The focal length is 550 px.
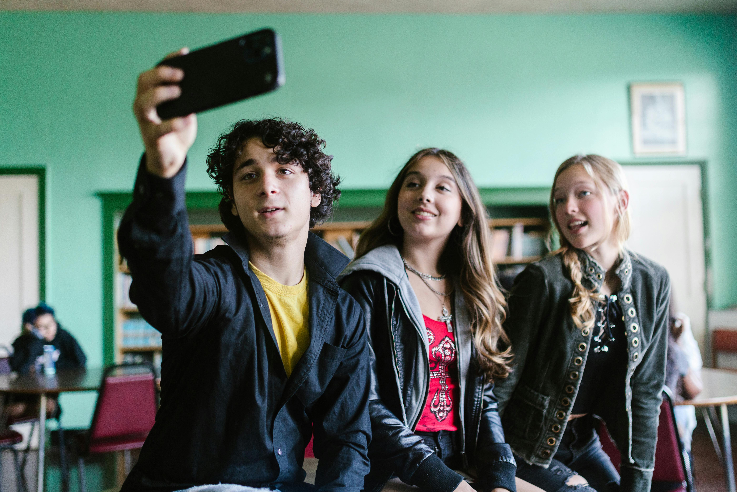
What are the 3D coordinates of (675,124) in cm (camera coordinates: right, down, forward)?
(293, -116, 517)

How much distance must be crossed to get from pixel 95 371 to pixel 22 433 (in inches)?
53.5

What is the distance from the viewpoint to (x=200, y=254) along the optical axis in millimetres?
1147

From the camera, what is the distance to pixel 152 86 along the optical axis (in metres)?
0.76

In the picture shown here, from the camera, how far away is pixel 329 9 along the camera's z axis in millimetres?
5118

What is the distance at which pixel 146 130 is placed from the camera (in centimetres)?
77

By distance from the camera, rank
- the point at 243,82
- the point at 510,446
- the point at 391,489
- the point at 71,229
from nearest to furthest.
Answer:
the point at 243,82
the point at 391,489
the point at 510,446
the point at 71,229

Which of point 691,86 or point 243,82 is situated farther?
point 691,86

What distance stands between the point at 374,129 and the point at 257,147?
397 centimetres

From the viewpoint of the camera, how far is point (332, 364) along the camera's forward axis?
4.01ft

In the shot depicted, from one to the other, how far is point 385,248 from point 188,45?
4.29 metres

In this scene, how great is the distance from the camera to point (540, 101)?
5.19 m

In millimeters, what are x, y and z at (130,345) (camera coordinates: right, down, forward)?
(-2139, 899, 5010)

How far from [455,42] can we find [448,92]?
507 millimetres

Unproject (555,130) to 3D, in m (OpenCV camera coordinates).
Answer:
(1.78, -1.09, 5.17)

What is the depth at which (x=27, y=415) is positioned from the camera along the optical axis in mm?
3998

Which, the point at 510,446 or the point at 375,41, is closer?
the point at 510,446

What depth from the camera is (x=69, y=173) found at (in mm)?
5021

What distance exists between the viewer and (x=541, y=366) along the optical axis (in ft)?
5.33

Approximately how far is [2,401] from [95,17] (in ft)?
11.2

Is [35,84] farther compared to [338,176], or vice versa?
[35,84]

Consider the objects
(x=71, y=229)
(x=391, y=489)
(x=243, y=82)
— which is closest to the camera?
(x=243, y=82)

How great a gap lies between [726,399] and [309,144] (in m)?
2.10
